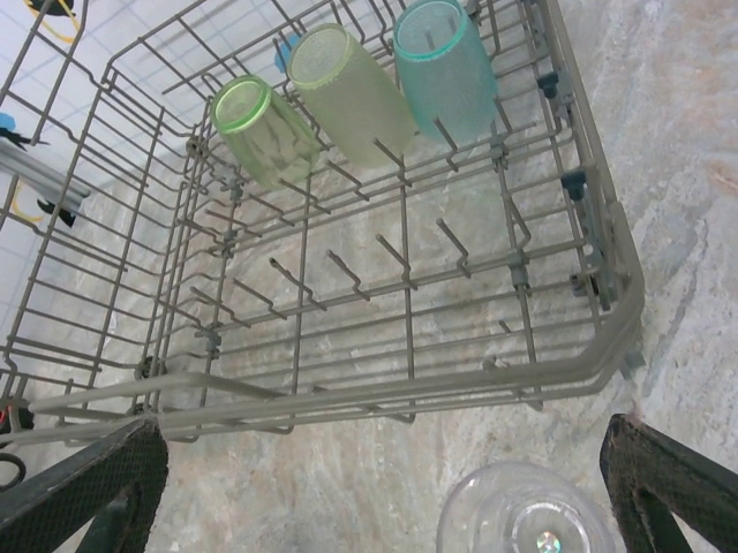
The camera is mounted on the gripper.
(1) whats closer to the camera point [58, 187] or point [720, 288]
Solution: point [720, 288]
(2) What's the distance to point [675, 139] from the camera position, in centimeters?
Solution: 34.5 cm
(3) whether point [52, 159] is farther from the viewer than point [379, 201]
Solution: yes
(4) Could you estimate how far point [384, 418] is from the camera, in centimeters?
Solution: 36.6 cm
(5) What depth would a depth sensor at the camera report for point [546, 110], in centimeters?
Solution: 40.0 cm
